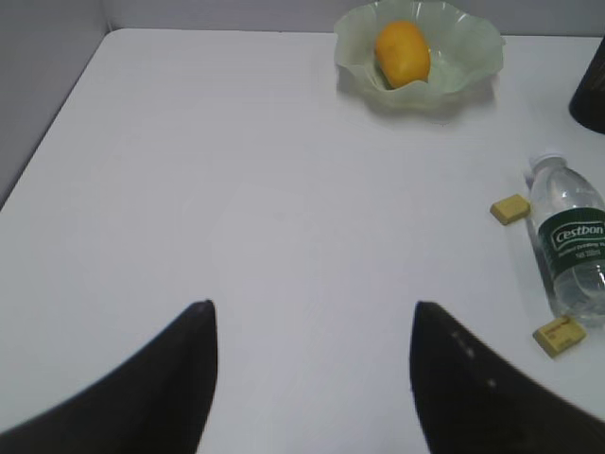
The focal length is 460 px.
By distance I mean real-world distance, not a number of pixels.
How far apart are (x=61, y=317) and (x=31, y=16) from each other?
0.336 meters

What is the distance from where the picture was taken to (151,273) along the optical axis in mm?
408

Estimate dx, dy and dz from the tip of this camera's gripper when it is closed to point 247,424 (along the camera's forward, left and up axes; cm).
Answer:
(20.7, 4.1, -11.8)

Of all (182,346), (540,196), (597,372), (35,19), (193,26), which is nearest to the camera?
(182,346)

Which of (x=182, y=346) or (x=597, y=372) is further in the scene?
(x=597, y=372)

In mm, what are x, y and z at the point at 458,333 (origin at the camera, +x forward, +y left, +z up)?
(99, -33, -26)

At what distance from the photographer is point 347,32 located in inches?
23.18

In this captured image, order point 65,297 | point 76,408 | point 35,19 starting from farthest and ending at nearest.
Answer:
point 35,19 > point 65,297 > point 76,408

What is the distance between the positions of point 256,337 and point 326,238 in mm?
115

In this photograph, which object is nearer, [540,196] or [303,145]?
[540,196]

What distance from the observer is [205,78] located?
23.84 inches

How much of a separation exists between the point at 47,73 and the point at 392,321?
0.469 meters

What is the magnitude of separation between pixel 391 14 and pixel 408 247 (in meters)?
0.344

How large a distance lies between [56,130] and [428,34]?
478mm

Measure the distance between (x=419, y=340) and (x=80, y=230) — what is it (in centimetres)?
40.5

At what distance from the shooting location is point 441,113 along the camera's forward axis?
1.829 ft

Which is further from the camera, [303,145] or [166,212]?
[303,145]

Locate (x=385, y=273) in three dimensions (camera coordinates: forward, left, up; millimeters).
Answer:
(409, -73, -56)

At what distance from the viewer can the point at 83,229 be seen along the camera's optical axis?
0.441 metres

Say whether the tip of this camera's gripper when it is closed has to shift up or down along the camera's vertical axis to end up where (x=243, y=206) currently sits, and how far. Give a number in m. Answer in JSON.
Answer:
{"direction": "up", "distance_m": 0.036}

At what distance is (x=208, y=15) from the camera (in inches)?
26.38

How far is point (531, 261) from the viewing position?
419 millimetres

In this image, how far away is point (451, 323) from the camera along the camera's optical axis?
0.104 metres

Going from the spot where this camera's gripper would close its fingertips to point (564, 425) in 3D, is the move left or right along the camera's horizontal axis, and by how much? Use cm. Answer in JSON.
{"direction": "right", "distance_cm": 3.6}

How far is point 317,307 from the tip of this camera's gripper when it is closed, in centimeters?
27.1

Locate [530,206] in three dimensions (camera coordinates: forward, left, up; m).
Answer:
(0.449, -0.219, 0.004)

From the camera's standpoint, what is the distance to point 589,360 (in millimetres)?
359
